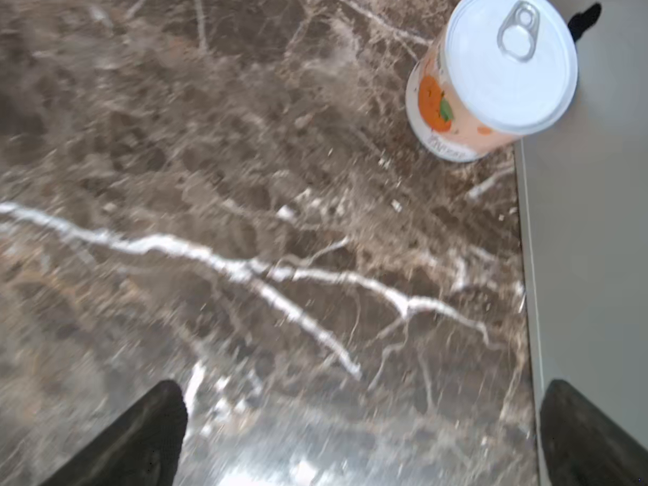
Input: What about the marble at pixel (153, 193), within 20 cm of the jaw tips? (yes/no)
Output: yes
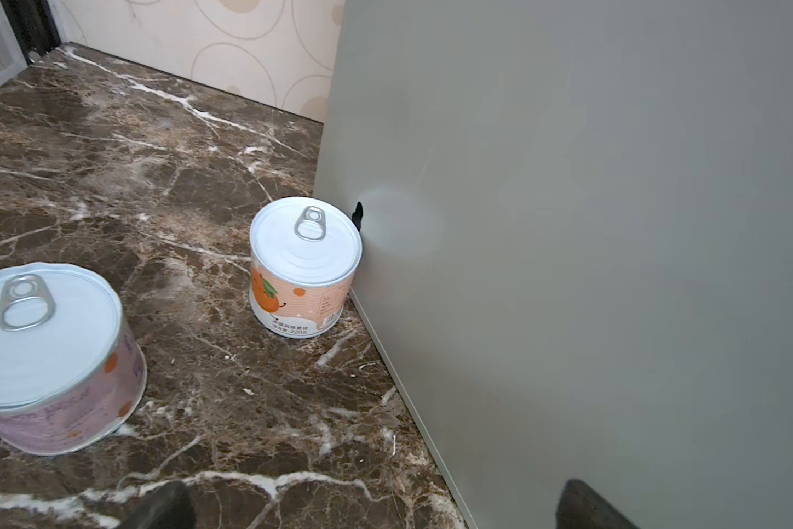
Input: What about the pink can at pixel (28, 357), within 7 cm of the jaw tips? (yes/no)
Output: no
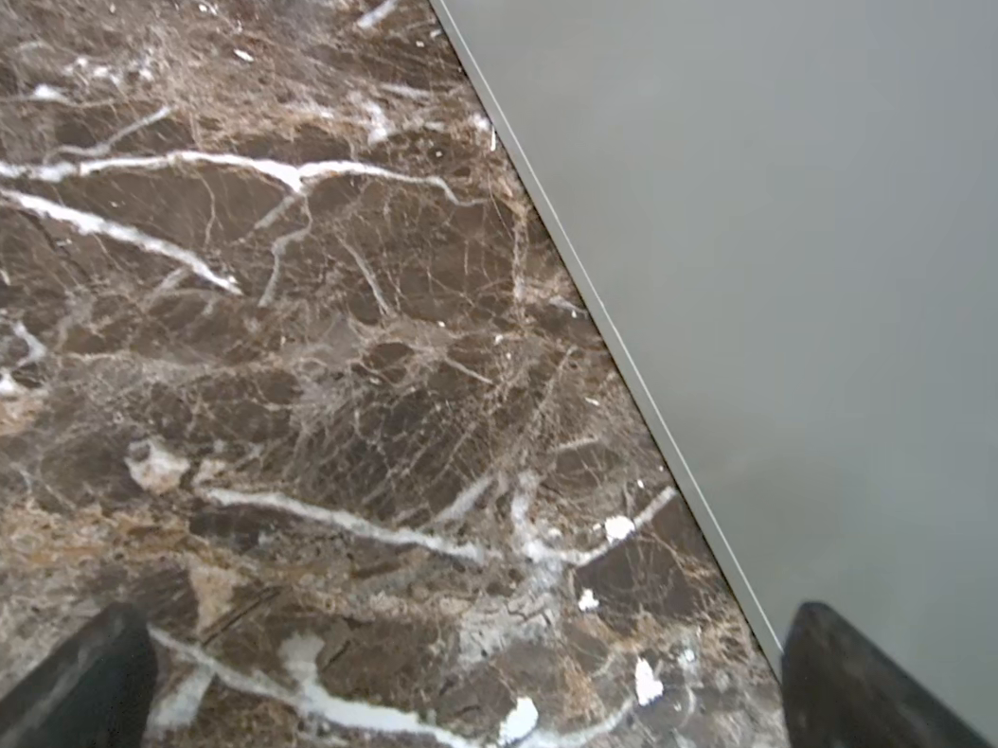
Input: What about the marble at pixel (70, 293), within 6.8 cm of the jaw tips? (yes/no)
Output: no
